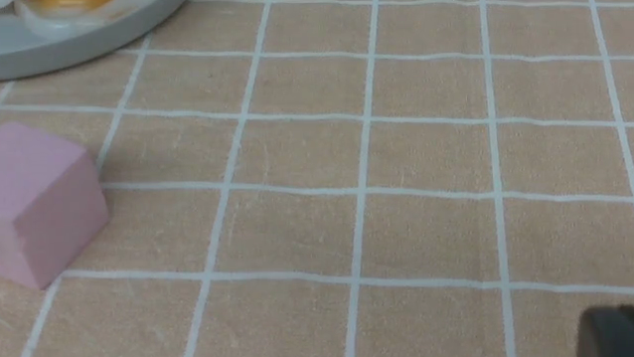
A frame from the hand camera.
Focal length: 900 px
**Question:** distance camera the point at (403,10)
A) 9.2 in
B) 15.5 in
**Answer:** B)

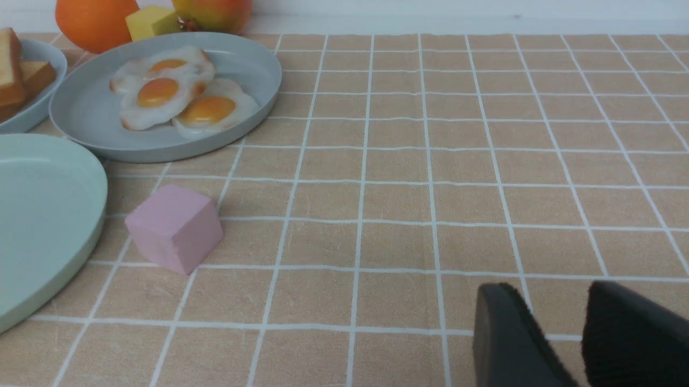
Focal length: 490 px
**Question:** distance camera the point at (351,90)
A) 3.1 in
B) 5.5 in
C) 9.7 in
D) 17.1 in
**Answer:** D)

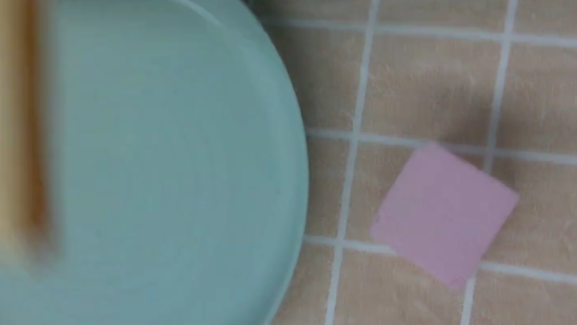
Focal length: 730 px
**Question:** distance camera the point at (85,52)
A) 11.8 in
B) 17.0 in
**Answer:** A)

